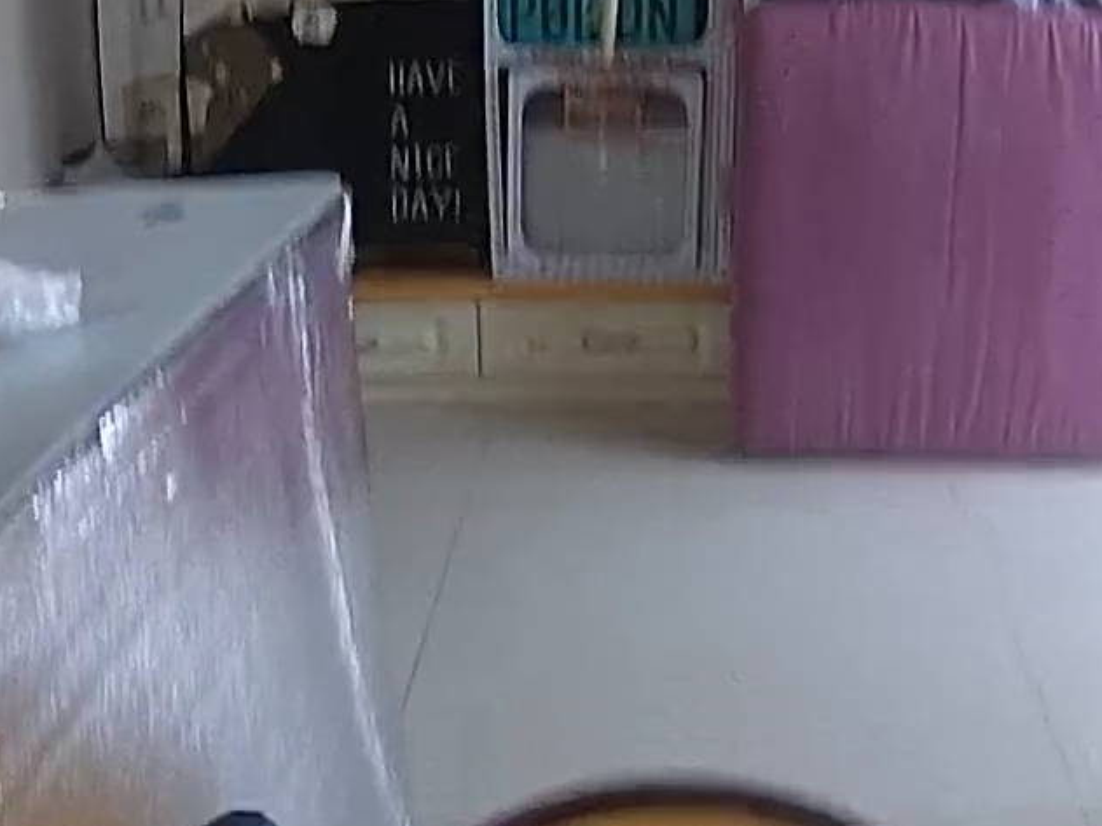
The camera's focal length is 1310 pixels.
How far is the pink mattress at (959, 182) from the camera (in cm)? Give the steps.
Actual span ≈ 76.6 cm
Edge pixels: (955, 454), (962, 0)
Span in pixels = √((962 − 955)² + (454 − 0)²) = 454 px
Distance from the camera = focal length × actual span ÷ span in pixels = 1310 × 76.6 ÷ 454 = 221.0 cm
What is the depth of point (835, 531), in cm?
204.0
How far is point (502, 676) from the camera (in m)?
1.646
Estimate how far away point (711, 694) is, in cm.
162.6
